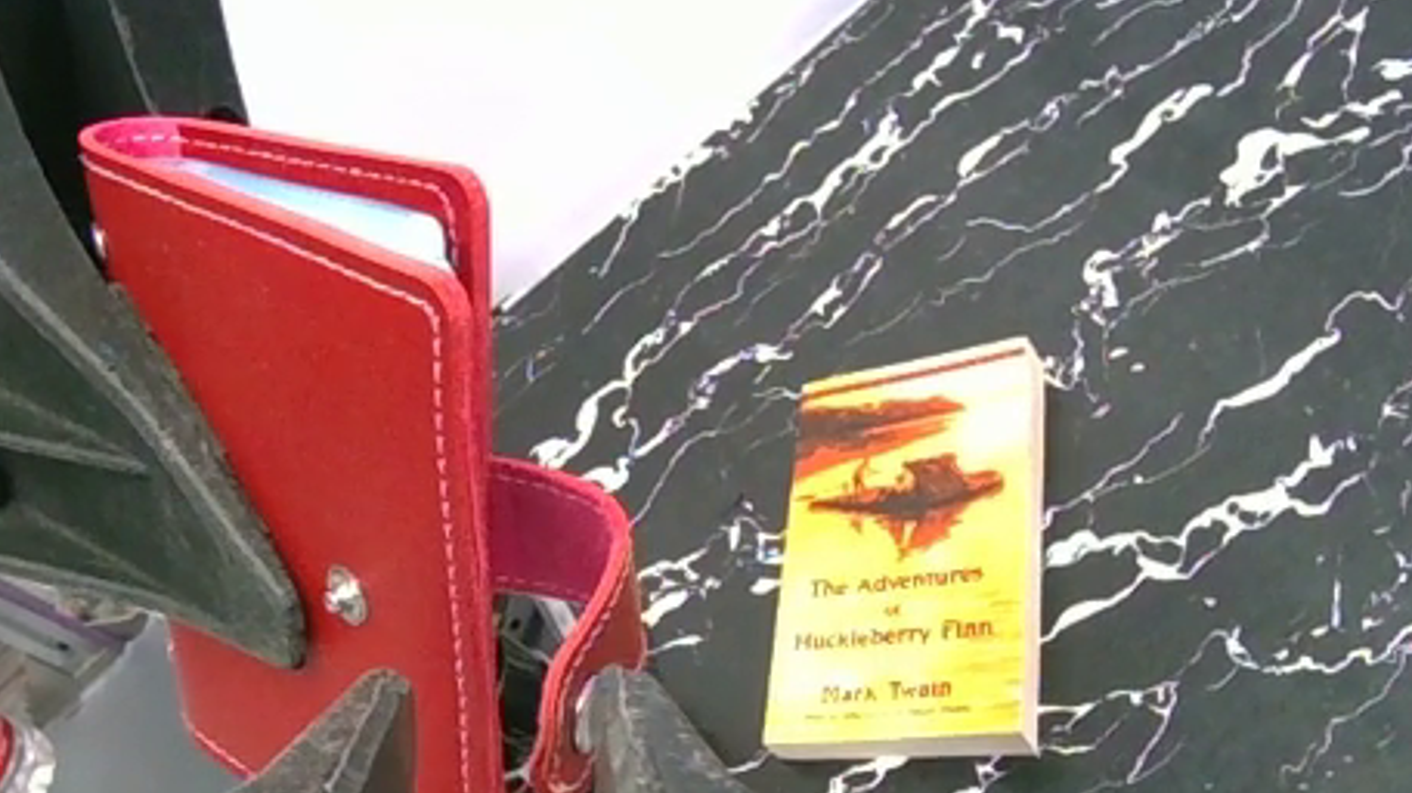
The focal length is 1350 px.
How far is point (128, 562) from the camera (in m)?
0.211
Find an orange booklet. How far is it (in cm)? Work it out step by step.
Position in the image: (908, 587)
Edge pixels: (784, 547), (1038, 552)
Apparent span = sqrt((1038 - 784)^2 + (552 - 547)^2) = 254 px
Physical span: about 10.7 cm
Distance = focal length * physical span / apparent span = 1350 * 10.7 / 254 = 56.9 cm
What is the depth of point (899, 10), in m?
0.734
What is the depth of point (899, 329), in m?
0.633
